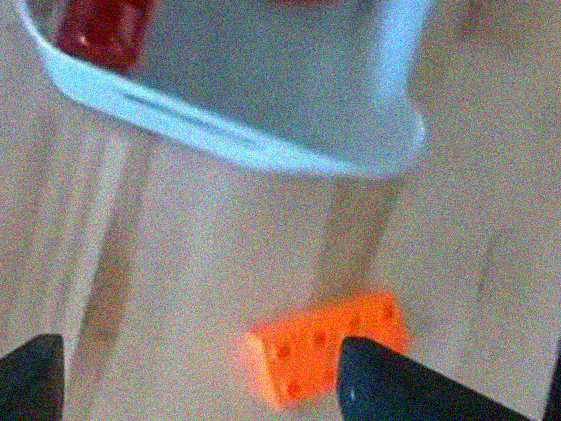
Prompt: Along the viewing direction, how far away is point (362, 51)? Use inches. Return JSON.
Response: {"estimate_in": 12.1}

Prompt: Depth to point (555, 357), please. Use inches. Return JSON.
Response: {"estimate_in": 13.7}

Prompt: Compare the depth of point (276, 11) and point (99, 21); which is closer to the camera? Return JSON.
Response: {"estimate": "point (99, 21)"}

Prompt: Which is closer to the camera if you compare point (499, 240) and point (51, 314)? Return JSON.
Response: {"estimate": "point (51, 314)"}

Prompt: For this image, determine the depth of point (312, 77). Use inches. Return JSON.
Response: {"estimate_in": 11.8}

